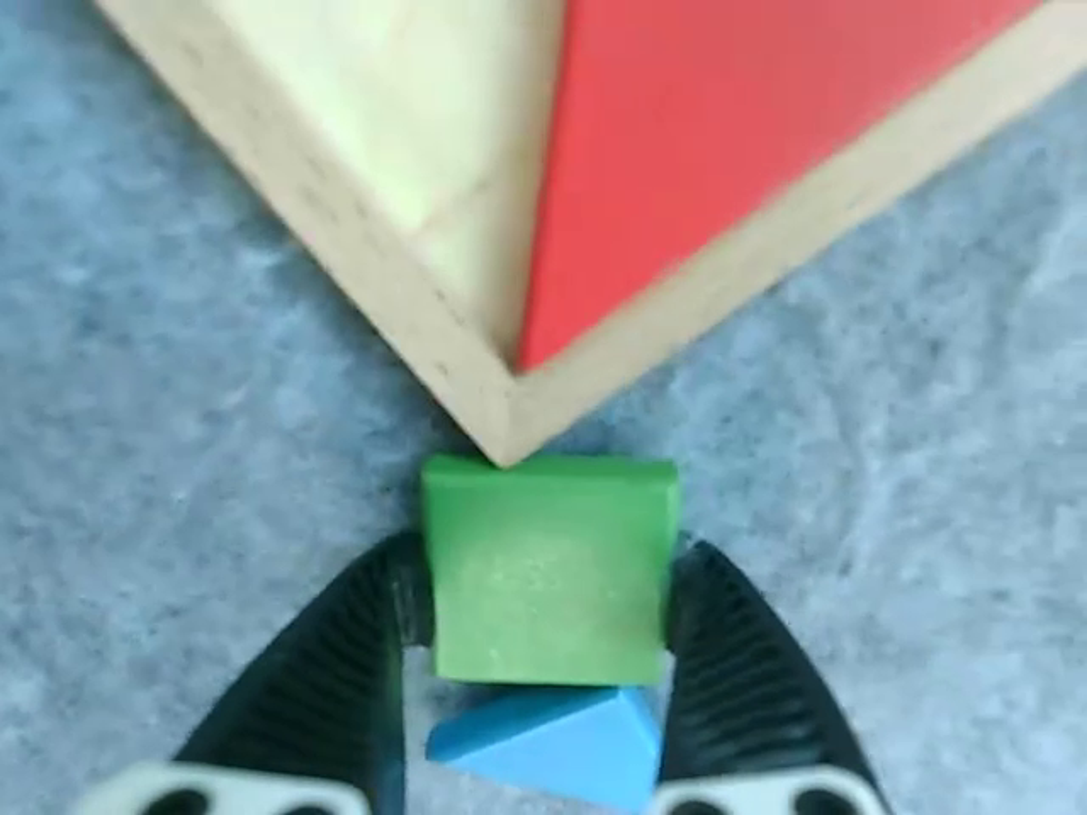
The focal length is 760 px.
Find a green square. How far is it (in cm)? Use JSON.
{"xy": [549, 550], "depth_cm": 10.3}
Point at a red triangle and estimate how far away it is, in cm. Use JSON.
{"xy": [697, 106], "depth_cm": 8.5}
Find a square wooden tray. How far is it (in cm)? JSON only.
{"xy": [382, 119], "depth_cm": 9.2}
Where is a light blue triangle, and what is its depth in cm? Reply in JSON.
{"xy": [571, 742], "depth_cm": 12.0}
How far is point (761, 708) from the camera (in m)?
0.09
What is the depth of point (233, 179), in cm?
9.7
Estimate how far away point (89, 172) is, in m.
0.10
